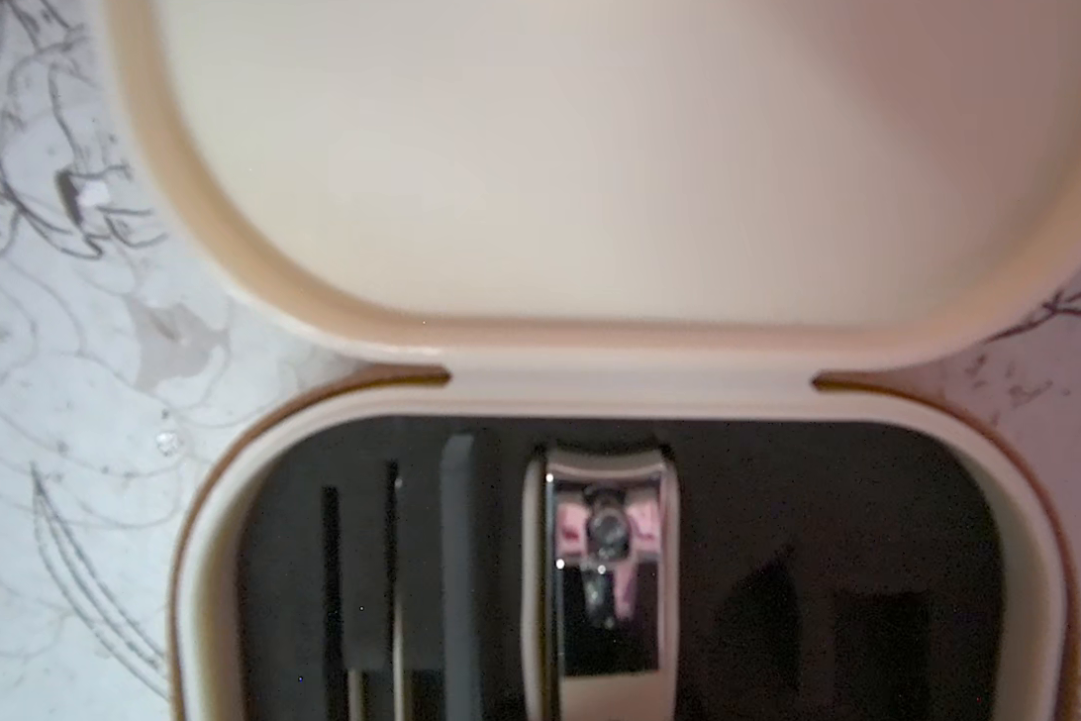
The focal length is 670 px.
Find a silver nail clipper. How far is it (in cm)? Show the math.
Location: (603, 505)
Opposite edges: (529, 709), (673, 709)
Span in pixels = 673 - 529 = 144 px
True span ≈ 1.9 cm
Distance = focal length × true span / span in pixels = 670 × 1.9 / 144 = 8.8 cm
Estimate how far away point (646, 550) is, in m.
0.085
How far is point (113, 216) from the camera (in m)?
0.090
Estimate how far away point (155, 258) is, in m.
0.091
